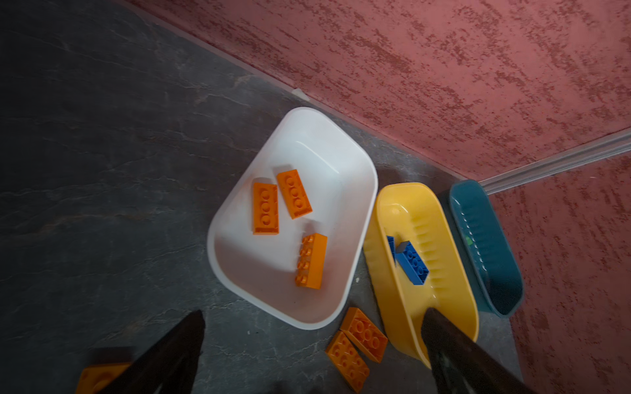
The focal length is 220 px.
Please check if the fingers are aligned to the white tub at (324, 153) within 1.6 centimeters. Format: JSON {"answer": false}
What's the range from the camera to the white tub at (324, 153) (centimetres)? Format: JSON {"answer_cm": 36.3}
